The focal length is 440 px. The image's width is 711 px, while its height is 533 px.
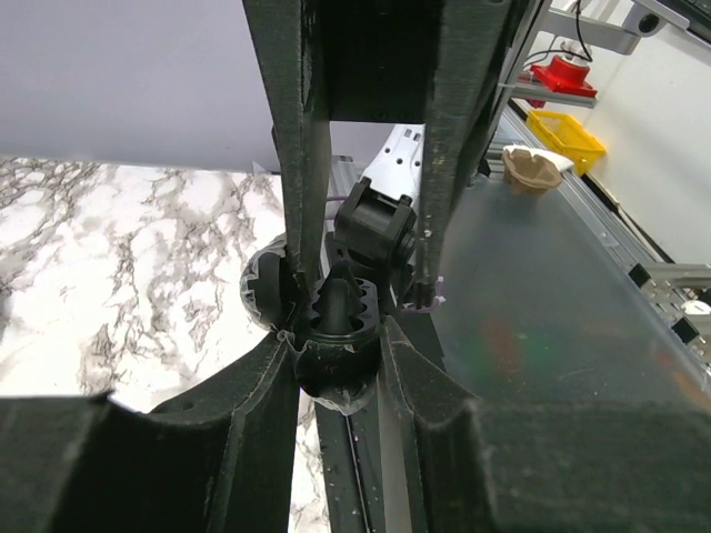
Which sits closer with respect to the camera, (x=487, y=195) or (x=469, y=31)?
(x=469, y=31)

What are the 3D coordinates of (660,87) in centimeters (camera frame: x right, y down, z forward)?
(153.4, -93.9, 218.6)

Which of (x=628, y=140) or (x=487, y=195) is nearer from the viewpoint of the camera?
(x=487, y=195)

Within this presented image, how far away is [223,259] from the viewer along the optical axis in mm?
548

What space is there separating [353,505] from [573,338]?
1.227 ft

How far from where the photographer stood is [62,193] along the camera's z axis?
570 millimetres

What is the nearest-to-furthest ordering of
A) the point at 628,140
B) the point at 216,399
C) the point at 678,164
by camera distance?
the point at 216,399, the point at 678,164, the point at 628,140

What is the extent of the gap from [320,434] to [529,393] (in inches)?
9.77

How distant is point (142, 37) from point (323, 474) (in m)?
0.581

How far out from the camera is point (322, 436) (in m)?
0.416

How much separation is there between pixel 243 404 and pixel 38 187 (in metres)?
0.651

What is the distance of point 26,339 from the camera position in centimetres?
41.9

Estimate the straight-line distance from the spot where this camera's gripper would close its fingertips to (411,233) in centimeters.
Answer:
31.0

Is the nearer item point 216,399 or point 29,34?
point 216,399

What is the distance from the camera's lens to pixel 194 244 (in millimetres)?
555

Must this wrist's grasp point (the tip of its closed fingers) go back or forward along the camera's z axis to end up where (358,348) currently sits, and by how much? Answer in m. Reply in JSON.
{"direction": "back", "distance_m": 0.040}

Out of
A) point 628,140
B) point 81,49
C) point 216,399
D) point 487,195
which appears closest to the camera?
point 216,399

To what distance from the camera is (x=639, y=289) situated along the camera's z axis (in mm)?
689

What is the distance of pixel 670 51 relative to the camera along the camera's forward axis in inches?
84.25

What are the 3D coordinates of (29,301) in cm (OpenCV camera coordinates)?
(-34.3, 3.1, 44.8)

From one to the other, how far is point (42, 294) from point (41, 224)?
11.7 centimetres

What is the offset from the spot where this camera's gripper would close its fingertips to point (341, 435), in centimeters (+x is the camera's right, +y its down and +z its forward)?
(-1.0, 14.0, 27.1)

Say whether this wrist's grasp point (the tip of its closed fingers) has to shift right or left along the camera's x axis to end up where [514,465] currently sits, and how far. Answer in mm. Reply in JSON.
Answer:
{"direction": "right", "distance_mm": 17}

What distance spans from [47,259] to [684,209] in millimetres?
2514

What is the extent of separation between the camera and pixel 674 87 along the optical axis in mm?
2114

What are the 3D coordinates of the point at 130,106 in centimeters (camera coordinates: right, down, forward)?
(-33.1, -24.1, 62.6)

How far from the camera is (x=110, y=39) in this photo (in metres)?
0.562
